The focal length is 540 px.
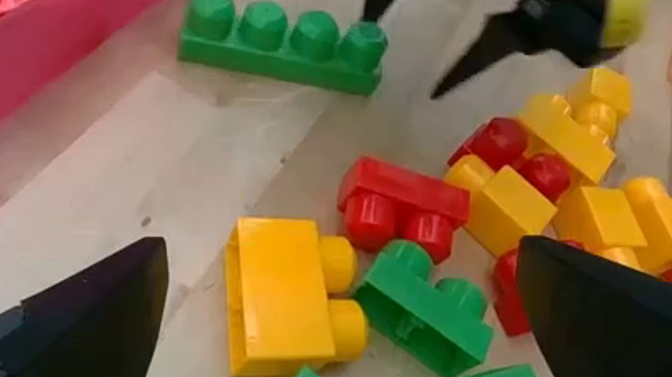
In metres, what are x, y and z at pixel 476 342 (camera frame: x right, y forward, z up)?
(0.063, 0.254, -0.070)

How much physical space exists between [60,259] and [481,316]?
0.201m

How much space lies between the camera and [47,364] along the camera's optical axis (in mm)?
66

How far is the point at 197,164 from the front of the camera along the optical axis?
0.944 ft

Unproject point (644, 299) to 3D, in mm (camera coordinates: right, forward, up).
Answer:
(42, 78, -15)

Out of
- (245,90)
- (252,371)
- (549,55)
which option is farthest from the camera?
(549,55)

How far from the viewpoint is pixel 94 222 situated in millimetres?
251

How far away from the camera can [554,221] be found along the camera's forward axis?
1.130 feet

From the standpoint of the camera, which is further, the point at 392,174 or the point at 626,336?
the point at 392,174

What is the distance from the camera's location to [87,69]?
0.967ft

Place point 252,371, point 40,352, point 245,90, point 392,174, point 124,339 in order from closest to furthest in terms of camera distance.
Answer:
point 40,352 → point 124,339 → point 252,371 → point 392,174 → point 245,90

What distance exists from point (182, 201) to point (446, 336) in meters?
0.144

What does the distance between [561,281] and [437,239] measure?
19.1 cm

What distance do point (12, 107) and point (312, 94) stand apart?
173mm

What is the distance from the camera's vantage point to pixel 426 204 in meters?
0.286

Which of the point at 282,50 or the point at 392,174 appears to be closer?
the point at 392,174

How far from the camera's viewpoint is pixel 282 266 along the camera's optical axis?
24.0 centimetres

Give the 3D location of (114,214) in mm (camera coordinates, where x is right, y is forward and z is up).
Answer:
(-109, 257, -13)

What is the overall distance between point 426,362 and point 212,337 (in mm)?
107

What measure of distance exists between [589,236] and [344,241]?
15.4cm

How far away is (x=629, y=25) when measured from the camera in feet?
0.830

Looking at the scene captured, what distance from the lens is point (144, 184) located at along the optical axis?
0.886ft

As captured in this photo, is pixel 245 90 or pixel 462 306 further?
pixel 245 90
